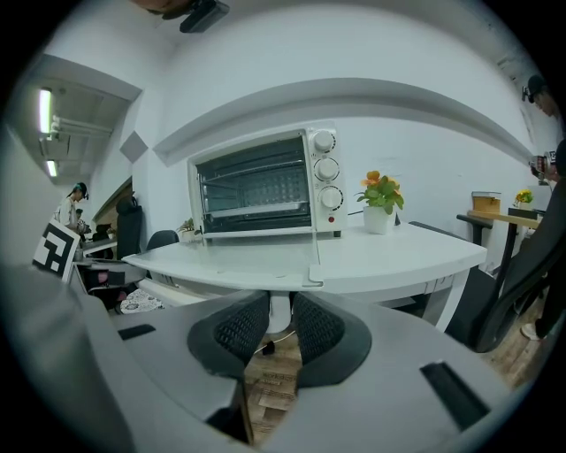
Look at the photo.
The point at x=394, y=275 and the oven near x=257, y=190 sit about 53 cm from each other.
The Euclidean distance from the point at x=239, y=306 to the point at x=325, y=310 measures 5 cm.
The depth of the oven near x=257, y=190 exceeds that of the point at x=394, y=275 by 43 cm.
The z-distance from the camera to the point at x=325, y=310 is 7 cm.
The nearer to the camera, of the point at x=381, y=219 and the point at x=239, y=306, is the point at x=239, y=306.
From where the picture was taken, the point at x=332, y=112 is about 62 cm away.
